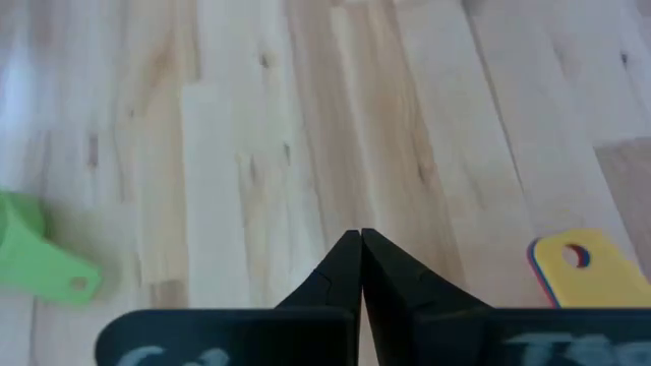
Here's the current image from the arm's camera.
Using depth, how far is the spot at (550, 210) from the spot at (243, 279), in centimetres?
Answer:
That's roughly 19.1 centimetres.
Which of the spot at (550, 210) or the spot at (4, 214) is the shorter distance from the camera?
Answer:
The spot at (550, 210).
Estimate the distance between the camera and the spot at (231, 21). I need it in centimetres.
Answer:
Looks like 26.9 centimetres.
Tell me if the spot at (132, 75) is beyond 50 centimetres from the camera.
Answer:
No
In this picture, how far from the camera is the spot at (243, 279), in centimetres?
Answer:
I'd estimate 21.5 centimetres.
please estimate depth for the spot at (53, 288)
I need it in centimetres.
Answer:
That's 21.3 centimetres.
How far back from the lens is the spot at (594, 146), in centimetres?
Answer:
19.1 centimetres from the camera.
